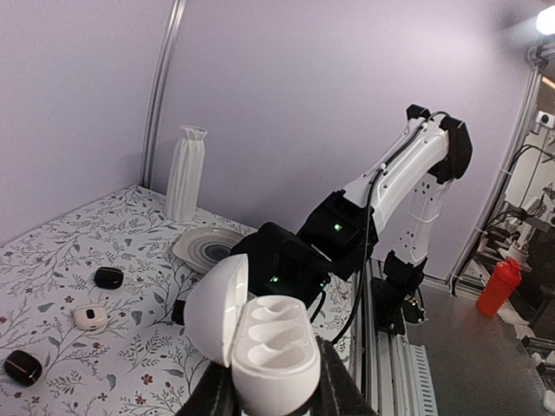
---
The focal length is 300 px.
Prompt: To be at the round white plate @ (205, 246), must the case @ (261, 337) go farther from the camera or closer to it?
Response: Farther.

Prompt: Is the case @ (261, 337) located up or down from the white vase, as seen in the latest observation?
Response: Down.

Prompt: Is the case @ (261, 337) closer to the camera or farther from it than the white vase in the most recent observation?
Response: Closer.

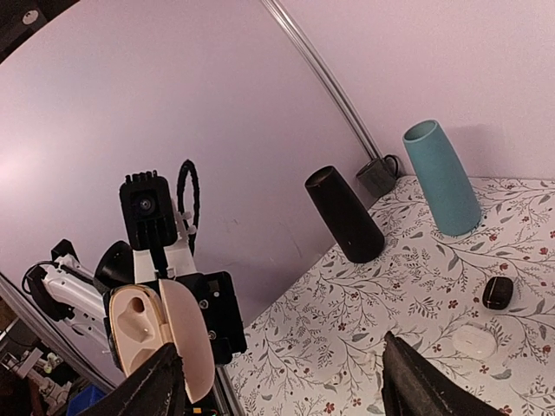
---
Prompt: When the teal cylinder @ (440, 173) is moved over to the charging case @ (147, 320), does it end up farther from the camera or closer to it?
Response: Closer.

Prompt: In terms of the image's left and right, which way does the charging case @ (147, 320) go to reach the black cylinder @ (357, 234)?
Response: Right.

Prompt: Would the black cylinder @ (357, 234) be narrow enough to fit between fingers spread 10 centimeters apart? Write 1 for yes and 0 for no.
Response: 1

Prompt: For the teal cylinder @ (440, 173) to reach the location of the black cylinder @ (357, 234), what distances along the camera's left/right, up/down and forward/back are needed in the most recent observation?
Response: 10.6 centimeters left, 11.4 centimeters down, 15.3 centimeters forward.

